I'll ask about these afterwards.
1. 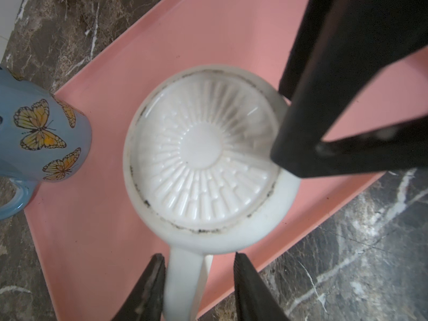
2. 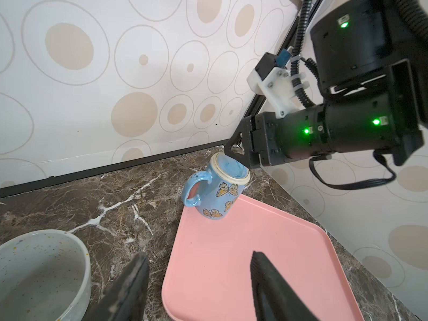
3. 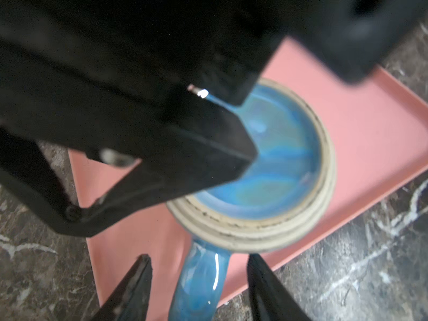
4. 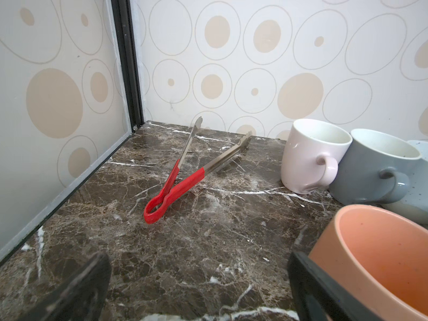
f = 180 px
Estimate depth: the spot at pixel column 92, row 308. Close to 7.6 cm.
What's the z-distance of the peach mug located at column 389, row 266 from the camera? It's roughly 18.5 cm from the lens.
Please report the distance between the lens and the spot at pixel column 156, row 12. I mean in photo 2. Maybe 28.6 cm.
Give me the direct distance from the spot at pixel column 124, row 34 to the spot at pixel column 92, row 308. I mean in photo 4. Close to 48.8 cm.
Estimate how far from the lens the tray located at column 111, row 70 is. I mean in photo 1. Its depth is about 21.0 cm.
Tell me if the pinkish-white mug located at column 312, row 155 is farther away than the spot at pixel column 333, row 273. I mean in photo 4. Yes
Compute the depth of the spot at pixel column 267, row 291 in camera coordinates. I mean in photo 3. I'd estimate 7.0 cm.
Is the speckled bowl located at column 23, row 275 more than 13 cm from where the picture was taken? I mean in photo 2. Yes
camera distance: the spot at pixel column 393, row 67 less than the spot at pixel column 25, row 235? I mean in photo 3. No
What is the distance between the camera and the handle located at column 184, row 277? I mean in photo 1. 8.1 cm, roughly.
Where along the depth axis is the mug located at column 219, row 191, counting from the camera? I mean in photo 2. I'd estimate 33.9 cm.
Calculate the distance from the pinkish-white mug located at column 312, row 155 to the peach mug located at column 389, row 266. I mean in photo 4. Around 13.4 cm.
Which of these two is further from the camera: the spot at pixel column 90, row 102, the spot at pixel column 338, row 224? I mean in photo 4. Probably the spot at pixel column 90, row 102.
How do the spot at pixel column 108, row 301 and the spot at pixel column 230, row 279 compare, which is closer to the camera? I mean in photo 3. Pretty sure it's the spot at pixel column 108, row 301.
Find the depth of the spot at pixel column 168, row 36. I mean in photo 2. Estimated at 32.4 cm.
